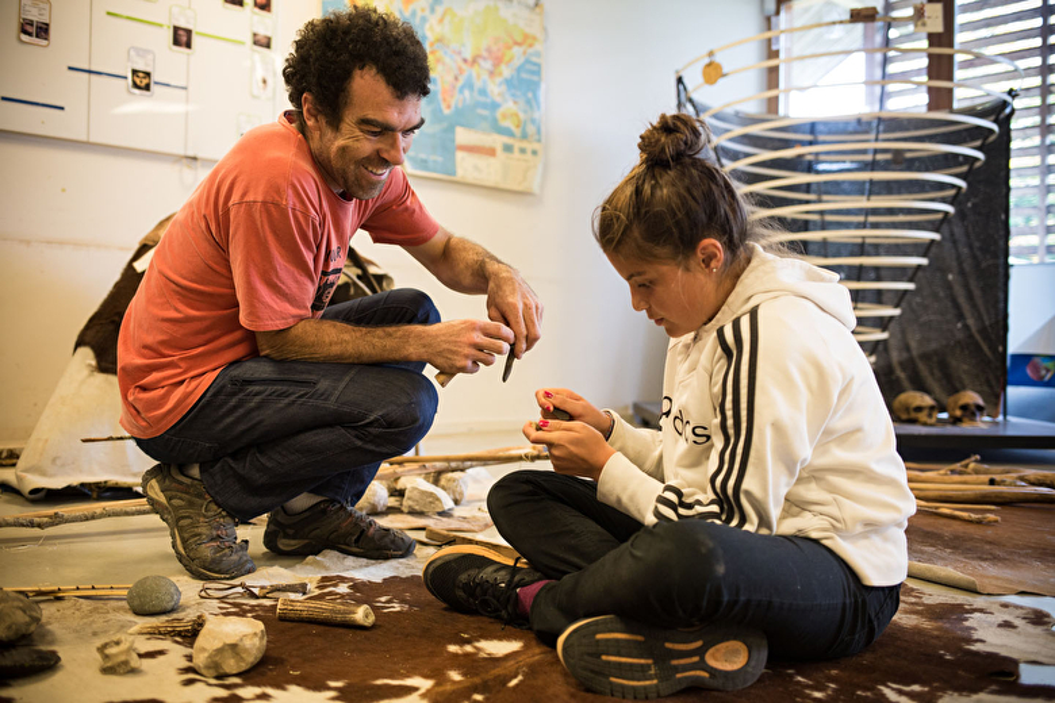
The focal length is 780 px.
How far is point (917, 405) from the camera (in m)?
3.691
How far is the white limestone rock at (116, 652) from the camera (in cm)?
107.8
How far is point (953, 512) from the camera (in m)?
2.336
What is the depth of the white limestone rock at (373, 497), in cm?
226.6
